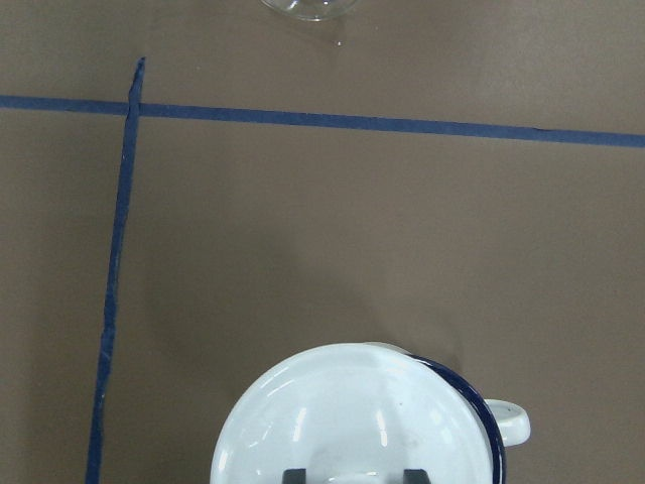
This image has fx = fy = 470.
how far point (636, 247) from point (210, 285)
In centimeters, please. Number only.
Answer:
29.8
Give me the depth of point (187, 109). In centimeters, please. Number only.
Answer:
33.0
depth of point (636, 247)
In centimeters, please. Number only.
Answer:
32.6
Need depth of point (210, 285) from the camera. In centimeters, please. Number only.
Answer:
32.3
